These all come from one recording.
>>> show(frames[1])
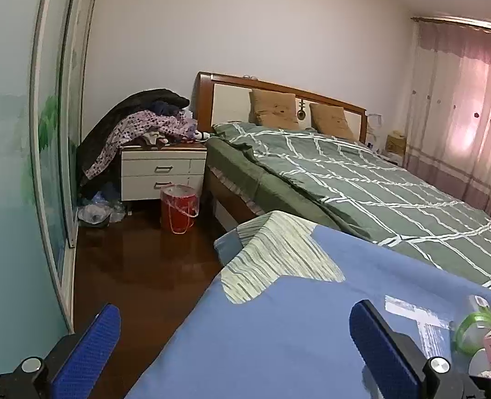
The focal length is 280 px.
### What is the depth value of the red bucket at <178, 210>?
1.72 metres

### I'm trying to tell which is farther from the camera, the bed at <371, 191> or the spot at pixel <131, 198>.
the spot at pixel <131, 198>

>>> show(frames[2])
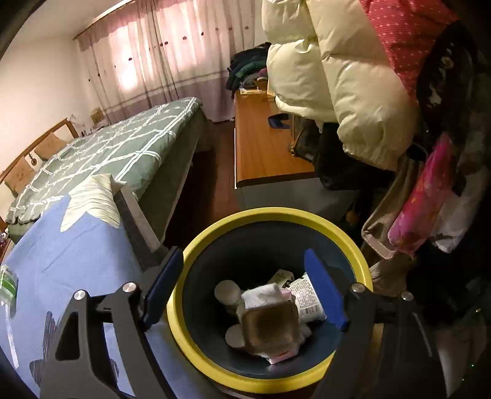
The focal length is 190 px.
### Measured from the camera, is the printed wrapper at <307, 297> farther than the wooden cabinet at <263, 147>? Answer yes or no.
no

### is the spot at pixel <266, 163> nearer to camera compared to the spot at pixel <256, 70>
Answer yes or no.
yes

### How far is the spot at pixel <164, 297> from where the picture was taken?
0.08 metres

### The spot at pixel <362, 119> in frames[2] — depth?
0.15 metres

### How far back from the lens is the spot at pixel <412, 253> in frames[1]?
0.81 metres

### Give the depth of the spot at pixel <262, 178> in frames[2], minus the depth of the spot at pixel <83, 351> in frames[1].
0.47 metres

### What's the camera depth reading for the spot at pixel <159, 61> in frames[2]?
1.99 metres

